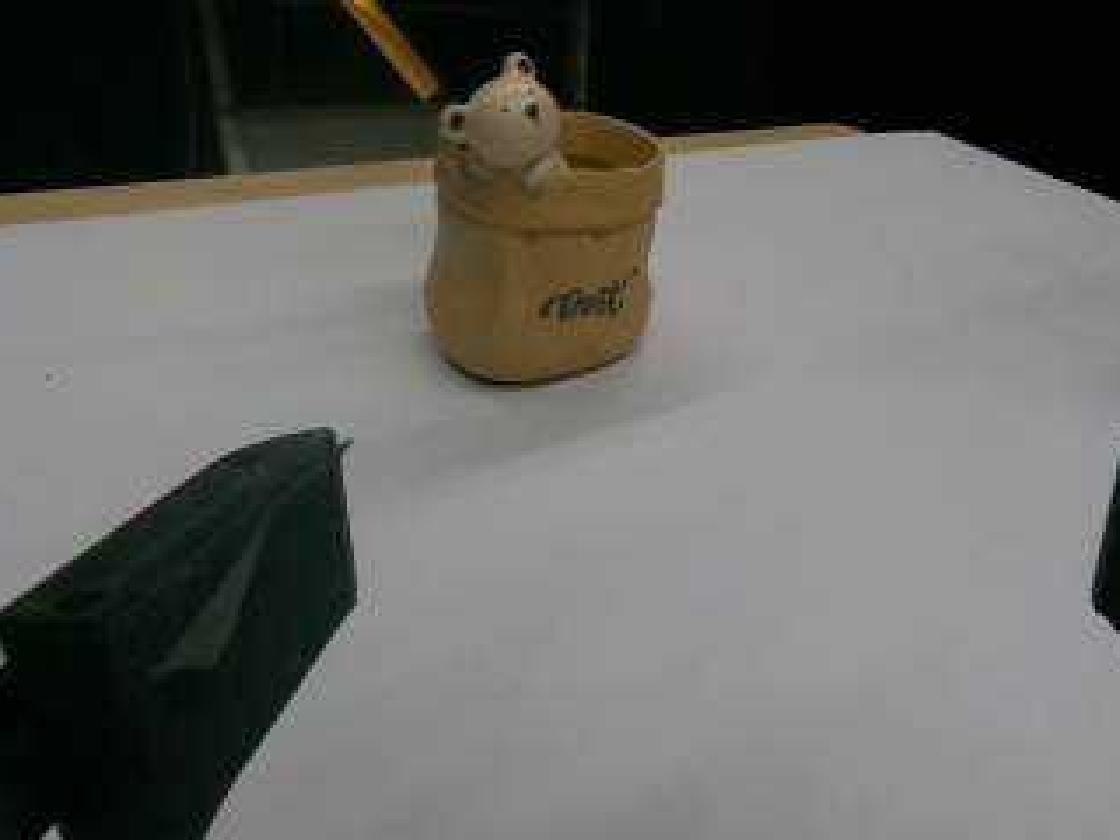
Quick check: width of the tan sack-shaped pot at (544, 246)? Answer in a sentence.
To fit around the tan sack-shaped pot at (544, 246), the fingers should spread 2.9 inches.

